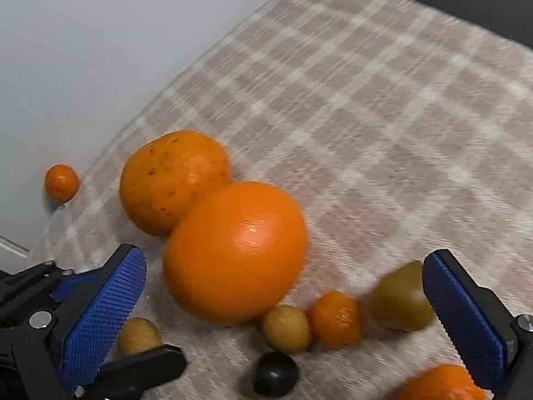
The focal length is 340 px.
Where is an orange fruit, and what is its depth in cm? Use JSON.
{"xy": [235, 254], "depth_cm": 13.2}
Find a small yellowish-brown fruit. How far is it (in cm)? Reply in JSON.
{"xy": [286, 330], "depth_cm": 13.4}
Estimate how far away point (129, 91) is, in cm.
30.6
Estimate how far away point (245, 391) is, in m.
0.138
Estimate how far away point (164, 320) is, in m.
0.175
